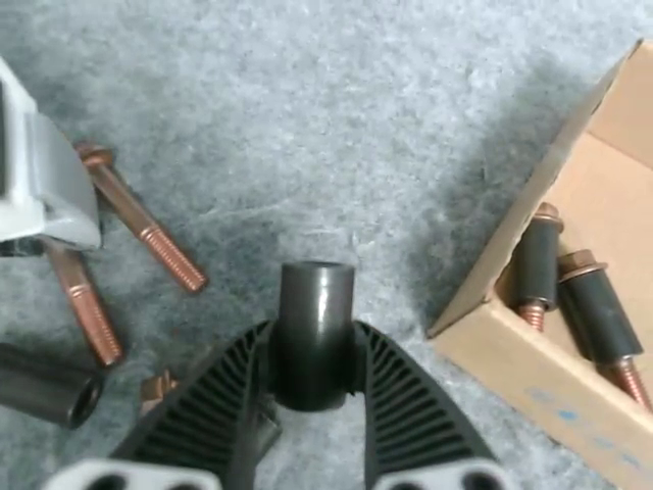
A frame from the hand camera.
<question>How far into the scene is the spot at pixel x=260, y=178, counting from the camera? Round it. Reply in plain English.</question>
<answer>0.19 meters or so.</answer>
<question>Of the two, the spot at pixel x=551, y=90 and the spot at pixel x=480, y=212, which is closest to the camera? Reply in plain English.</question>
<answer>The spot at pixel x=480, y=212, by the look of it.</answer>
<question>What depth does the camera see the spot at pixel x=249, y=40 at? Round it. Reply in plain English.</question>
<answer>Close to 0.22 meters.</answer>
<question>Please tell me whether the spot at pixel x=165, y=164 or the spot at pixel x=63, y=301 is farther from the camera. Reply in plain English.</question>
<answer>The spot at pixel x=165, y=164 is more distant.</answer>
